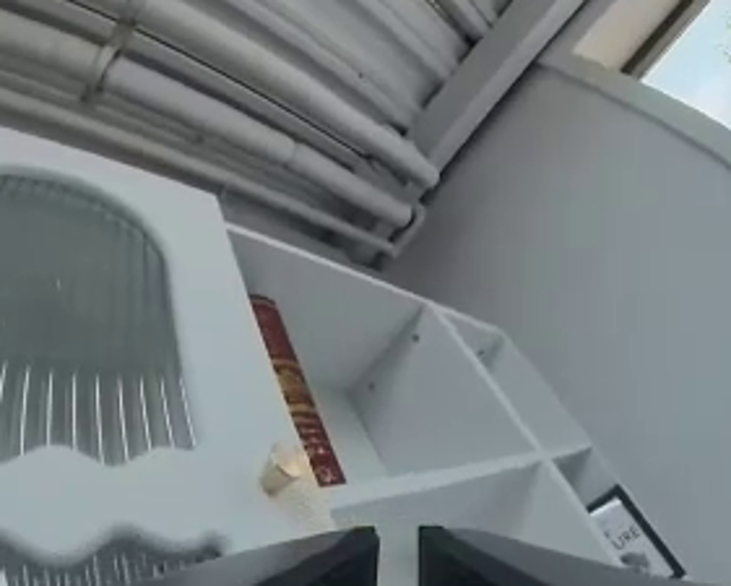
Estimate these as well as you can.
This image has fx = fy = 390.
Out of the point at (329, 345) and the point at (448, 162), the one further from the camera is the point at (448, 162).
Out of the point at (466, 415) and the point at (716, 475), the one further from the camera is the point at (716, 475).
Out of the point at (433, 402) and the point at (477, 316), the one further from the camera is the point at (477, 316).
